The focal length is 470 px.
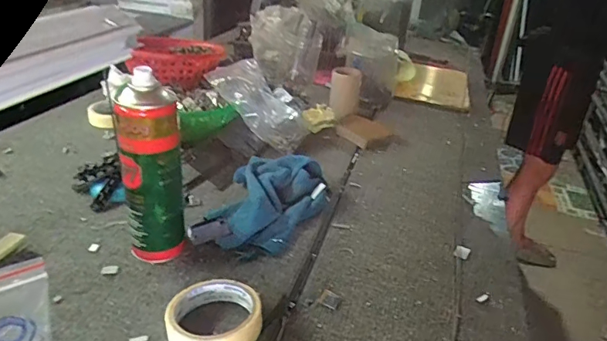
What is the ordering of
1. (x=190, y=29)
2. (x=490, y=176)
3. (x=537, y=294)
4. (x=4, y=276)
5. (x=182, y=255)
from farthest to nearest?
1. (x=537, y=294)
2. (x=190, y=29)
3. (x=490, y=176)
4. (x=182, y=255)
5. (x=4, y=276)

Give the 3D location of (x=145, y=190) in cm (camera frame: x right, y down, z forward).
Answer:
(-17.0, 2.1, 50.3)

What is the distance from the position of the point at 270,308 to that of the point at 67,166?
415 millimetres

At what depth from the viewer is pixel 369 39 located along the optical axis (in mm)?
965

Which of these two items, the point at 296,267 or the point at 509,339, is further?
the point at 296,267

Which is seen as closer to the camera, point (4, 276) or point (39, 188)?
point (4, 276)

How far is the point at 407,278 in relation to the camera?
574mm

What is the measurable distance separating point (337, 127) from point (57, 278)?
545 millimetres

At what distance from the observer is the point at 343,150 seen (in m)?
0.839

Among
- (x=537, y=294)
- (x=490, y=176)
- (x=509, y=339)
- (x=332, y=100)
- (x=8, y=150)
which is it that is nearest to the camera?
(x=509, y=339)

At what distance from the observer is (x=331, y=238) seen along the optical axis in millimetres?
623

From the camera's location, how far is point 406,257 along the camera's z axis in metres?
0.615

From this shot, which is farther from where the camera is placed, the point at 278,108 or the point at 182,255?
the point at 278,108

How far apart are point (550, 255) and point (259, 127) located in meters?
2.195

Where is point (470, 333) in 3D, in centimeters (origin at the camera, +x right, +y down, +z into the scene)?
(18.3, 17.9, 51.0)

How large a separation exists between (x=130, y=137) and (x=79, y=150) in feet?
1.109

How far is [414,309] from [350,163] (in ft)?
1.058

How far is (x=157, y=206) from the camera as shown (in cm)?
51.8

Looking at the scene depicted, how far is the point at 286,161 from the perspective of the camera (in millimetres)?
695

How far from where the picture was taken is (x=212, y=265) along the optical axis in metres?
0.552

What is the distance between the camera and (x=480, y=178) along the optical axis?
0.837 m

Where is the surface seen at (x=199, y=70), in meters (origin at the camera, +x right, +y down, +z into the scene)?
(-0.173, -0.167, 0.777)

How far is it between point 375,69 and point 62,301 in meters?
0.787
